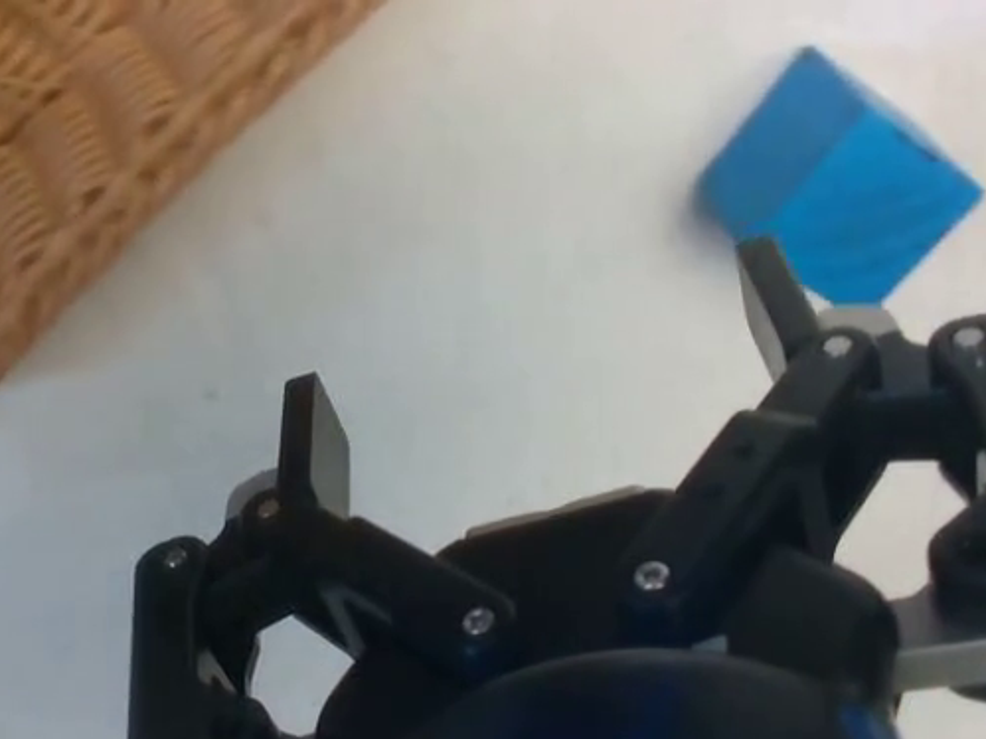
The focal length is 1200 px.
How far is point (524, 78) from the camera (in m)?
0.361
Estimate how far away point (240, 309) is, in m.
0.403
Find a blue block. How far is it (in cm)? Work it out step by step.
Location: (844, 178)
Edge pixels: (746, 119), (920, 259)
Size in the image = sqrt((920 - 746)^2 + (259 - 119)^2) = 223 px
True size ≈ 6.7 cm
Distance = focal length * true size / size in the image = 1200 * 6.7 / 223 = 36.1 cm
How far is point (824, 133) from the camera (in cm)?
33.1
